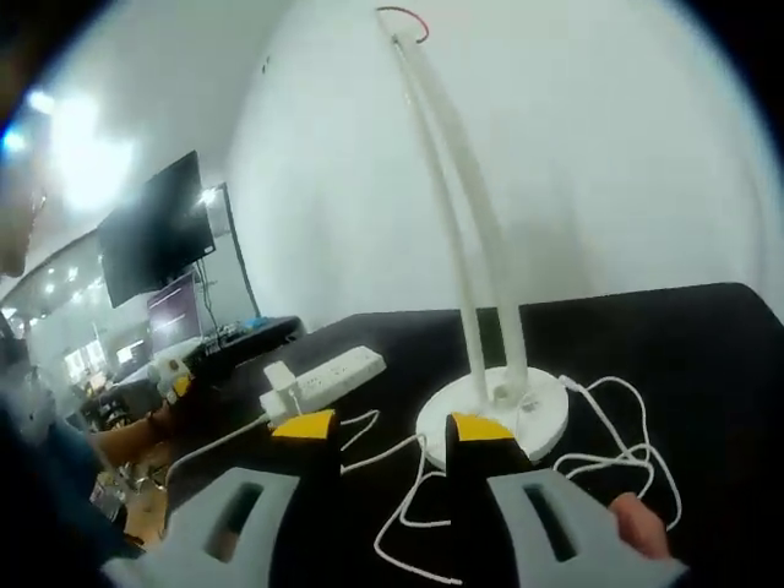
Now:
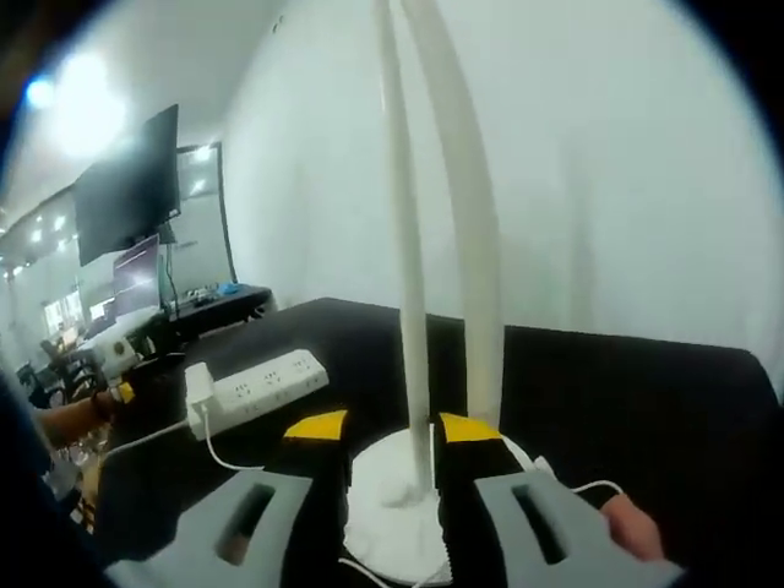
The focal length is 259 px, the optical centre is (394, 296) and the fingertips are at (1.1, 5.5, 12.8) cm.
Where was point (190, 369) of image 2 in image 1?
[269, 368]
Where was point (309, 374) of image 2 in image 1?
[369, 362]
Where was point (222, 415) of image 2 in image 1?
[301, 403]
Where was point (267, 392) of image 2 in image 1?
[336, 381]
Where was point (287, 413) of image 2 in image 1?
[356, 394]
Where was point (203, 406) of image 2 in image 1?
[290, 391]
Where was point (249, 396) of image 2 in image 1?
[321, 386]
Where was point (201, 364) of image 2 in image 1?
[278, 363]
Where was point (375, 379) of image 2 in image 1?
[424, 362]
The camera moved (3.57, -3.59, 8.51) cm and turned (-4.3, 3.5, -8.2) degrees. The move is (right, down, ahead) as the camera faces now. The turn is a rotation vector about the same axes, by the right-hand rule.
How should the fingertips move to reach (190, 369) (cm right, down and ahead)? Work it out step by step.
Same point in image 1: (269, 368)
Lens distortion: too large to triangulate
Depth ~ 21.9 cm
Right of the camera ~ -23.3 cm
Down from the camera ~ 8.4 cm
From the fingertips = (right, down, depth) - fingertips = (-23.3, 8.4, 21.9) - (1.1, 5.5, 12.8) = (-24.4, 2.9, 9.1) cm
Between the fingers? no
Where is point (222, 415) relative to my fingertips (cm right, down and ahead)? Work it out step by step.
Same point in image 1: (301, 403)
Lens distortion: too large to triangulate
Depth ~ 22.7 cm
Right of the camera ~ -19.9 cm
Down from the camera ~ 13.9 cm
From the fingertips = (right, down, depth) - fingertips = (-19.9, 13.9, 22.7) - (1.1, 5.5, 12.8) = (-21.0, 8.4, 9.9) cm
Between the fingers? no
